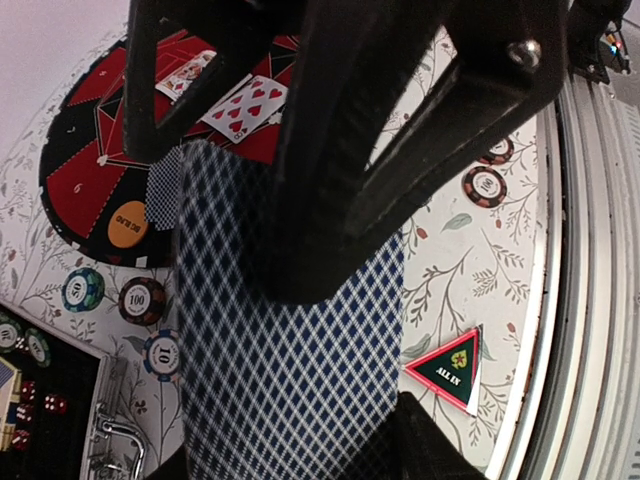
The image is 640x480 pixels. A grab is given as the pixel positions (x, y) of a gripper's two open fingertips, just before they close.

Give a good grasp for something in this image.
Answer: [[133, 337], [158, 269]]

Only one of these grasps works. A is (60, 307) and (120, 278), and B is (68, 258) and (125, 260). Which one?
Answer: A

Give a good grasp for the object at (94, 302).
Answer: [[58, 307], [123, 277]]

